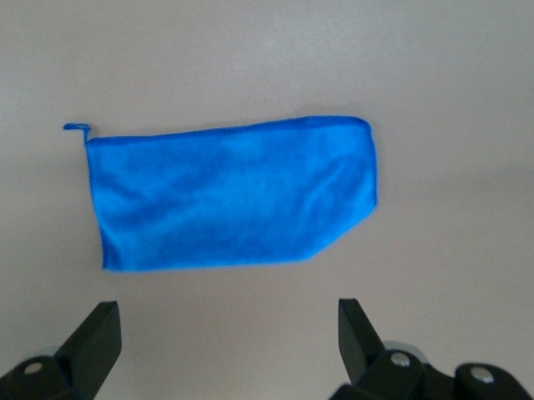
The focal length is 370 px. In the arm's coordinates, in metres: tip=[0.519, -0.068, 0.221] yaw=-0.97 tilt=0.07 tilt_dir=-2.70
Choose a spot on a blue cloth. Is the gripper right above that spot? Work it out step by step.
Blue cloth: pixel (267, 191)
Going straight down, the gripper lands at: (243, 188)
Gap right in the image ~ 0.025 m
Gap up in the image ~ -0.004 m
Image right, in the arm's axes = (cos(yaw), sin(yaw)) = (cos(-0.97), sin(-0.97)) = (0.565, -0.825)
Image up, in the arm's axes = (-sin(yaw), cos(yaw)) = (0.825, 0.565)
Move = gap right * image right + gap up * image up = 0.025 * (0.565, -0.825) + (-0.004) * (0.825, 0.565) = (0.011, -0.023) m
New position = tip + move = (0.519, -0.068) + (0.011, -0.023) = (0.530, -0.091) m
Distance to move = sqrt(0.011**2 + (-0.023)**2) = 0.025 m
Lined up (within 0.02 m)? 0.025 >= 0.02, so no
